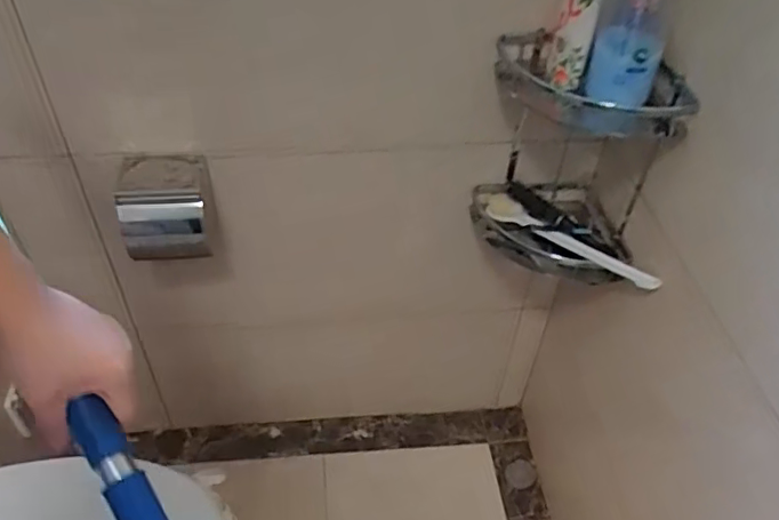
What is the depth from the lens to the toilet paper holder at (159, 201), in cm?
94.7
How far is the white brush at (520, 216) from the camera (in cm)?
99.8
